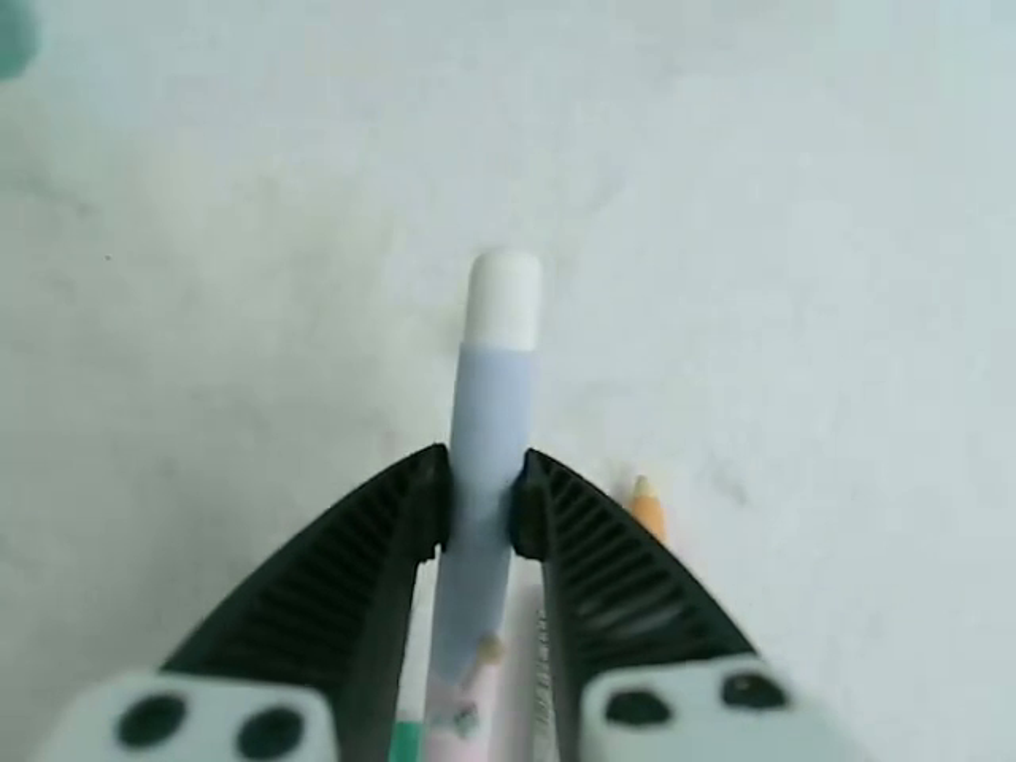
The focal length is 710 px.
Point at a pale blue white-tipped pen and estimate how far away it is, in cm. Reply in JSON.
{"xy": [492, 411], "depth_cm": 13.0}
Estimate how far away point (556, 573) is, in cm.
10.4
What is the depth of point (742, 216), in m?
0.25
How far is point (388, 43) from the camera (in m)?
0.24
